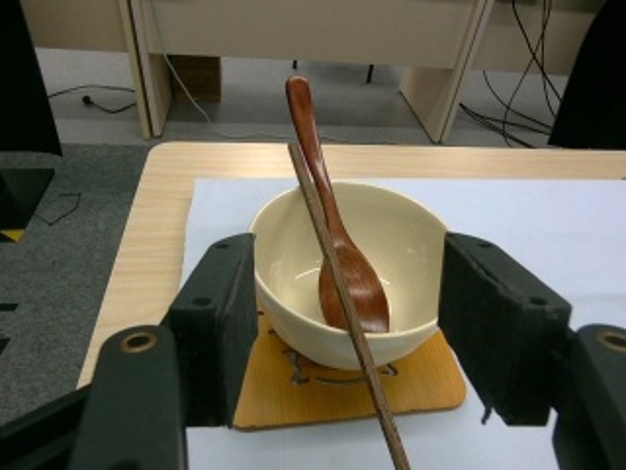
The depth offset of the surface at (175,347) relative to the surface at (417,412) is -0.17 m.
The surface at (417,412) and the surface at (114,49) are 1.61 m apart.
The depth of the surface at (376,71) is 2.43 m.
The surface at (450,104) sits 1.75 m from the camera.
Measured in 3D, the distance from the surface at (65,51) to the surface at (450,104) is 1.99 m.
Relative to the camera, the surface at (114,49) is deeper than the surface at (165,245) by 1.12 m.
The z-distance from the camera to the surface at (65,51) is 2.24 m.
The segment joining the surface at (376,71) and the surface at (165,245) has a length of 2.34 m.
